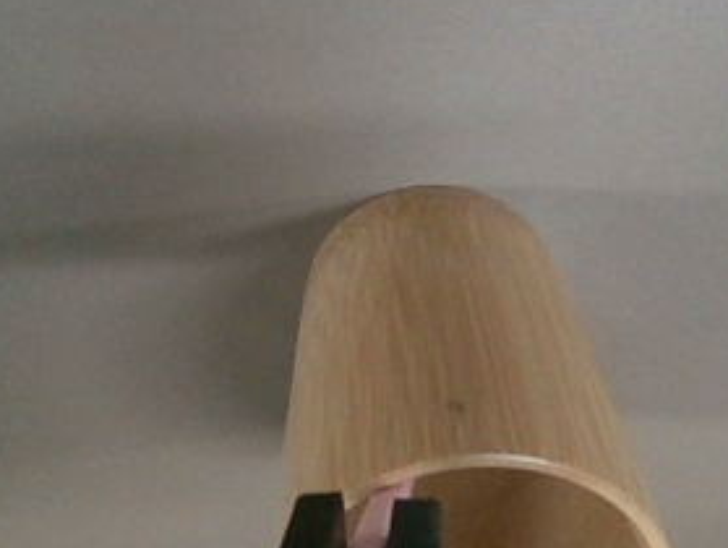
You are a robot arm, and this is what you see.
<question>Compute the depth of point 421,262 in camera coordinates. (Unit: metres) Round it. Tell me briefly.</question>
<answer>Relative to the camera, point 421,262 sits at a depth of 0.26m.</answer>
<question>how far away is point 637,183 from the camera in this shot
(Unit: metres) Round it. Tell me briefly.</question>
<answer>The camera sees point 637,183 at a depth of 0.30m.</answer>
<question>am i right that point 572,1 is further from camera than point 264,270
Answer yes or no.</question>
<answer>No.</answer>
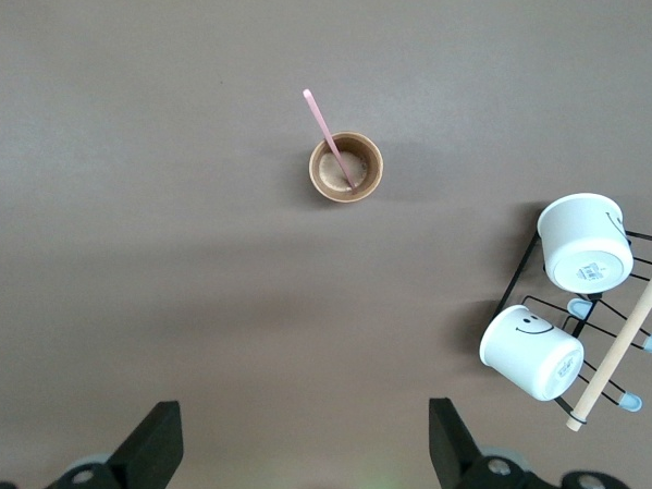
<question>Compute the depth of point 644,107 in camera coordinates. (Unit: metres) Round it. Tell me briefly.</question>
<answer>Relative to the camera, point 644,107 sits at a depth of 0.56m.</answer>
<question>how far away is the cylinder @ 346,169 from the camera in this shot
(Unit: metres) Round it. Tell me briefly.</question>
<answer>The camera sees the cylinder @ 346,169 at a depth of 0.58m.</answer>
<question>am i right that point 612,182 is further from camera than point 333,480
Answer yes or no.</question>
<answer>No.</answer>
